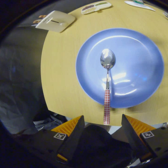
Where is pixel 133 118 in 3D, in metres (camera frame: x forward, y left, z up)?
(0.099, -0.081, -0.070)

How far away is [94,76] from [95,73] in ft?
0.036

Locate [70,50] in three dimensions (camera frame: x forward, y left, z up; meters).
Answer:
(0.270, 0.059, 0.145)

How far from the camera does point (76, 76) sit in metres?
0.260

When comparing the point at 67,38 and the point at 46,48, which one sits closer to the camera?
the point at 67,38

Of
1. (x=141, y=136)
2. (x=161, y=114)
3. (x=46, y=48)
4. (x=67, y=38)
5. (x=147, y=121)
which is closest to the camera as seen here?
(x=141, y=136)

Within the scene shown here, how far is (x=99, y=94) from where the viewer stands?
0.647 ft

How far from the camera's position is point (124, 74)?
0.543ft

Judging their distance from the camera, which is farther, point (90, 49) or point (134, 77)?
point (90, 49)

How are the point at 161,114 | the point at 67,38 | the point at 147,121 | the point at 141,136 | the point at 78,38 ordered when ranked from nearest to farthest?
the point at 141,136, the point at 161,114, the point at 147,121, the point at 78,38, the point at 67,38

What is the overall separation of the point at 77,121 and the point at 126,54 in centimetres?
20.0

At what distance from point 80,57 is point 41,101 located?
76.0 centimetres

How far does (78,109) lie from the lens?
10.66 inches

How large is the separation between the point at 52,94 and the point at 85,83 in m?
0.231

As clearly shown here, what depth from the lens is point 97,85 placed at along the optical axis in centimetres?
20.7

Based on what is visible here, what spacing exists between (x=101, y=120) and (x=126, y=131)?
0.146 meters

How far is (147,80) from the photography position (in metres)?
0.126

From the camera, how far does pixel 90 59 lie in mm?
212

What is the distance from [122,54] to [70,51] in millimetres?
193

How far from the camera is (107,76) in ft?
0.607

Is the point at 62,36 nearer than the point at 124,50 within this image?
No

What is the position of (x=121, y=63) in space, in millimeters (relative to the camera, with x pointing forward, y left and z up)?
(167, -89, 59)

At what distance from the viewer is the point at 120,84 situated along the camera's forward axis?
173mm
